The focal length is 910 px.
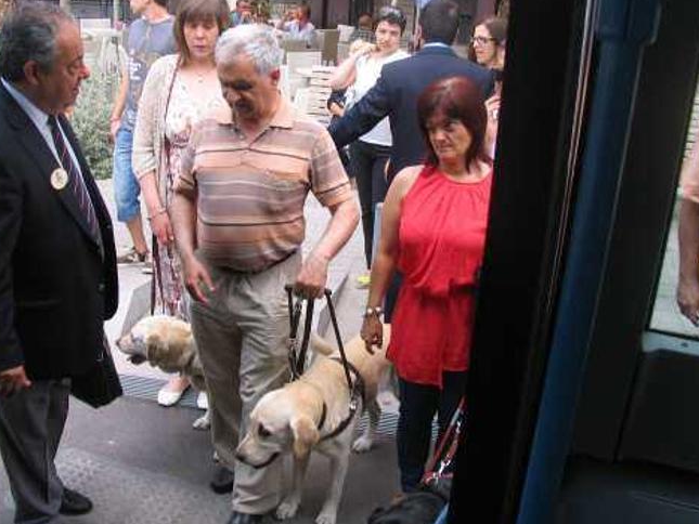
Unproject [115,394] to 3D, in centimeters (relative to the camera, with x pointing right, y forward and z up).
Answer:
(-85, 327, -48)

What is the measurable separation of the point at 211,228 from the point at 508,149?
6.53 feet

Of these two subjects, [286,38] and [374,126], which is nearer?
[374,126]

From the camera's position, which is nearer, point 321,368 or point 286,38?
point 321,368

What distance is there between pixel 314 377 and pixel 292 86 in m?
10.5

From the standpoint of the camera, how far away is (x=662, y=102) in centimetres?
120

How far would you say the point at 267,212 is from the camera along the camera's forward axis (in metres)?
3.15

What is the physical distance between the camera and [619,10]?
1.16 metres

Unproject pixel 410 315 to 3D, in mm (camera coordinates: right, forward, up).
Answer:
(204, 3074, -181)

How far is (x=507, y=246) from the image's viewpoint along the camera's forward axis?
135 centimetres

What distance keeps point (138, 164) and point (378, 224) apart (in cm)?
128

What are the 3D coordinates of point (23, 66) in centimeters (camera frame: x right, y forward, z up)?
(-97, 266, 58)

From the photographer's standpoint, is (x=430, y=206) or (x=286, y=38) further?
(x=286, y=38)

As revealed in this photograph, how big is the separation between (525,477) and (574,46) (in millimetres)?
641

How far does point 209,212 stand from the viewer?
3.16 metres

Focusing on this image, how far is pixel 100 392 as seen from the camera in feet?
10.5

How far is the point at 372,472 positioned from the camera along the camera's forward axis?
393cm

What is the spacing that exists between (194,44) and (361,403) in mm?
1749

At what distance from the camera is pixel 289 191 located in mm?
3145

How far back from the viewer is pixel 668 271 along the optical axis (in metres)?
1.27

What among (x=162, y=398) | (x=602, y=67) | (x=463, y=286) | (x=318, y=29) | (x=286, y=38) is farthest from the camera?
(x=318, y=29)

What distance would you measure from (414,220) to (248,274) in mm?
652

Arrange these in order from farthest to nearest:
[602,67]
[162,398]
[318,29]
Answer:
1. [318,29]
2. [162,398]
3. [602,67]
